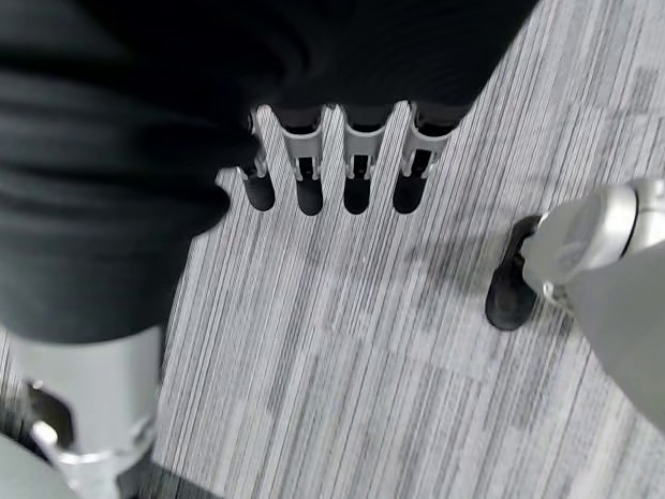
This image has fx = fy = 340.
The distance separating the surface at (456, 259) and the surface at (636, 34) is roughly 428 mm.
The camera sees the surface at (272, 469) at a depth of 603 mm.
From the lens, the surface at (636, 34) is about 537 mm away.
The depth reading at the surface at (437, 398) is 558 mm.
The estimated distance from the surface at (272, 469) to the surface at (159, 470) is 232 mm.
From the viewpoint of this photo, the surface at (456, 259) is 556 mm away.
